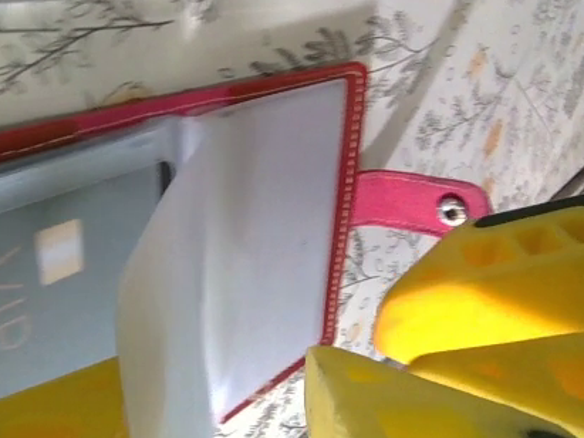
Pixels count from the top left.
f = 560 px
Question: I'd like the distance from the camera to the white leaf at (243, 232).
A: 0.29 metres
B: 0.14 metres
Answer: B

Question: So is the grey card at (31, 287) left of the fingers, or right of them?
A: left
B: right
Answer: A

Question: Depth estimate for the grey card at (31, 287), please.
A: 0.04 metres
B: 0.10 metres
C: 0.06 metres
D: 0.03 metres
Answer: B

